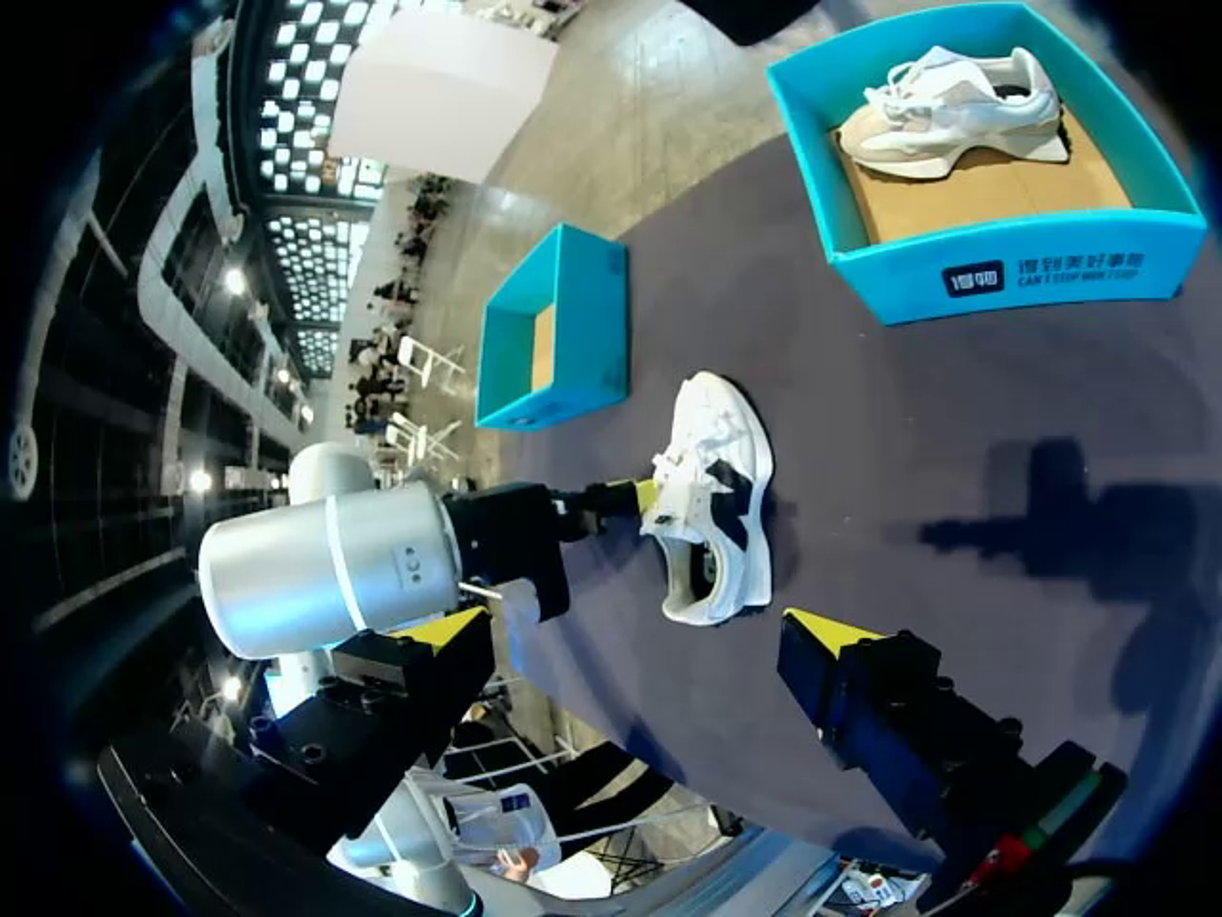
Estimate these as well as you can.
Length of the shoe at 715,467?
About 11.0 inches.
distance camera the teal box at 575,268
About 23.1 inches.
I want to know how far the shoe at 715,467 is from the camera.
About 16.6 inches.
